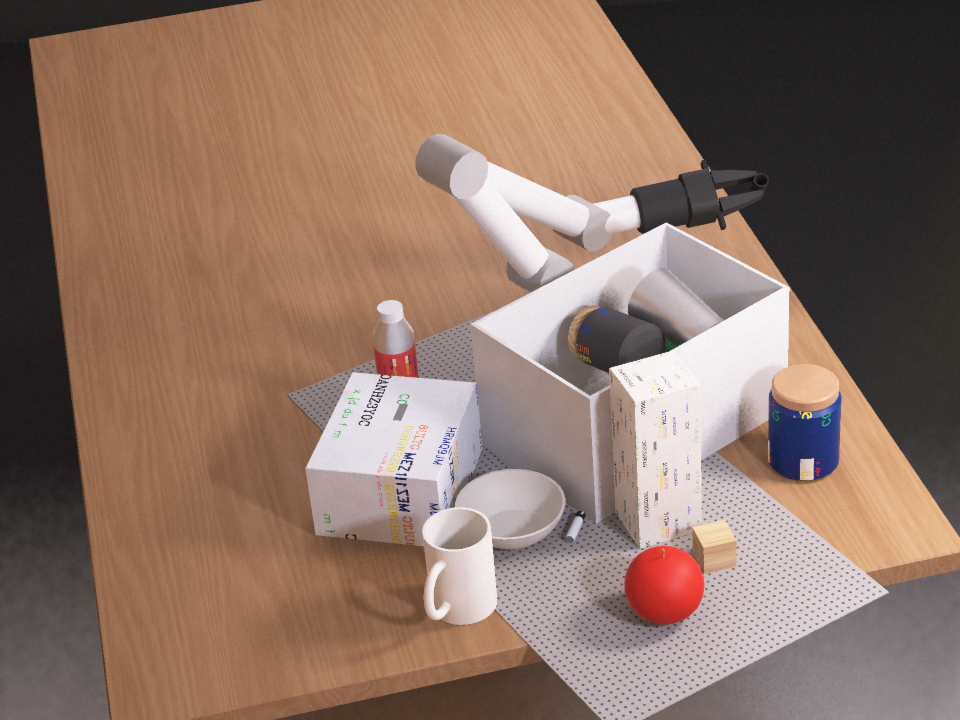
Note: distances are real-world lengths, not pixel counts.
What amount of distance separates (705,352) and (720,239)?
1.614 feet

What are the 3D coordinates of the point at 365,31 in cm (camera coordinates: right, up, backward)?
(-18.5, 53.0, -329.3)

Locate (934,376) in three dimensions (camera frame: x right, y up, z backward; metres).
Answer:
(0.845, -0.031, -3.794)

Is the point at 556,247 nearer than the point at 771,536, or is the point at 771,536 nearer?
the point at 771,536

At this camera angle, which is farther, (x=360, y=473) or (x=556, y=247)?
(x=556, y=247)

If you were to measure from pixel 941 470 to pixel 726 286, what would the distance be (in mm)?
1332

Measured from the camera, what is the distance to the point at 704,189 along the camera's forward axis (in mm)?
2563

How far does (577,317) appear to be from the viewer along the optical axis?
7.692ft

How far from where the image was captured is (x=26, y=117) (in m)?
4.912

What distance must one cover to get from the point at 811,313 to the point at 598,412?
6.260ft

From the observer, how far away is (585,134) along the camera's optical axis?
9.717 ft

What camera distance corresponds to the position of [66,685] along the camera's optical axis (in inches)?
129.31

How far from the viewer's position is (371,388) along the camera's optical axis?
2317 mm

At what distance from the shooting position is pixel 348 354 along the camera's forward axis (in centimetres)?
254.7

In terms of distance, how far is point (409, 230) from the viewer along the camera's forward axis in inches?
109.40

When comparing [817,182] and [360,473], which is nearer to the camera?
[360,473]

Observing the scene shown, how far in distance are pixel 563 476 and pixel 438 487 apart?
156 mm
